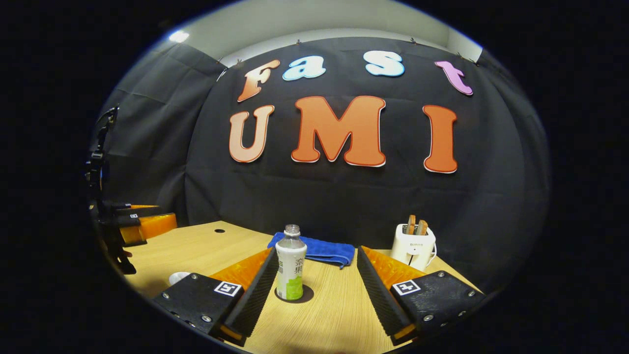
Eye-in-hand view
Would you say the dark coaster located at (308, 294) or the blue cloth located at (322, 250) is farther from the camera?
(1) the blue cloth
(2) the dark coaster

(1)

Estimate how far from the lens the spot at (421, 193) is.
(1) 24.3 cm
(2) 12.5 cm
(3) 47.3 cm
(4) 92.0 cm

(3)

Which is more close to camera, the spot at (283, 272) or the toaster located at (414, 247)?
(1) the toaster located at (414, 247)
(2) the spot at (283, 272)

(2)

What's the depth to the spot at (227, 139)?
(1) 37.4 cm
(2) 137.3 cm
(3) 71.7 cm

(3)

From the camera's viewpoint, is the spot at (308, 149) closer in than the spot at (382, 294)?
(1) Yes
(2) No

(2)

